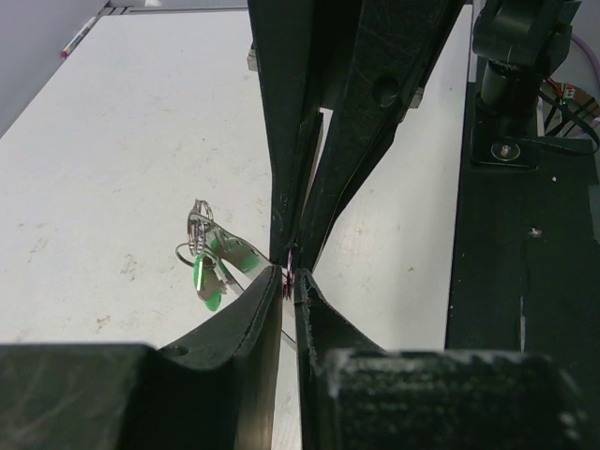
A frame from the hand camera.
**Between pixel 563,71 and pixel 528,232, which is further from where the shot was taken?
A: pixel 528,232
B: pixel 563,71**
B

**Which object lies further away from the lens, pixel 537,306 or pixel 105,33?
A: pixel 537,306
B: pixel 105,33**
B

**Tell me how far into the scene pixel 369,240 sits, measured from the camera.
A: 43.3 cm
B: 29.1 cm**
A

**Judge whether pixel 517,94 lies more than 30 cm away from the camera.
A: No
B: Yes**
B

